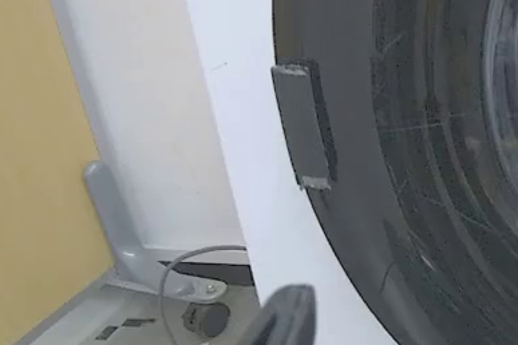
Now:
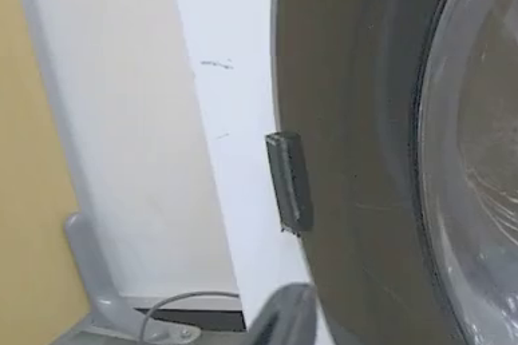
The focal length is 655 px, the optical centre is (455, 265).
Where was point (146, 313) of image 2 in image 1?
[169, 266]
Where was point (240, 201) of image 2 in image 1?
[244, 145]
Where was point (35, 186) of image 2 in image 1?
[50, 133]
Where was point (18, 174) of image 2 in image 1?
[31, 120]
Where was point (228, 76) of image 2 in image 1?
out of view
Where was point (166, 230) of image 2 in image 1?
[188, 181]
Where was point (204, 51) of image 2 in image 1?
out of view
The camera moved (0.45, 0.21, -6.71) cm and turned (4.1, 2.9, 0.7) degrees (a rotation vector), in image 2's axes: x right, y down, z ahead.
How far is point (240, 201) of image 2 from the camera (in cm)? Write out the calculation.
Same point in image 1: (244, 145)
Lens distortion: small
With the camera's turn undone = (244, 145) rotated by (-4.1, -2.9, -0.7) degrees = (208, 194)
Shift in x = 208 − 240 = -32 px
Pixels from centre = 208 − 455 = -247 px
Depth = (focal length × move right − pixels from centre × move ahead) / shift = (655 × 0.45 − (-247) × (-6.71)) / (-32) = (294.75 − 1657.37) / (-32) = -1362.62 / (-32) = 42.6 cm
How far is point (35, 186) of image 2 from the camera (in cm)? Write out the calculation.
Same point in image 1: (50, 133)
Lens distortion: small
With the camera's turn undone = (50, 133) rotated by (-4.1, -2.9, -0.7) degrees = (6, 183)
Shift in x = 6 − 35 = -29 px
Pixels from centre = 6 − 455 = -449 px
Depth = (focal length × move right − pixels from centre × move ahead) / shift = (655 × 0.45 − (-449) × (-6.71)) / (-29) = (294.75 − 3012.79) / (-29) = -2718.04 / (-29) = 93.7 cm
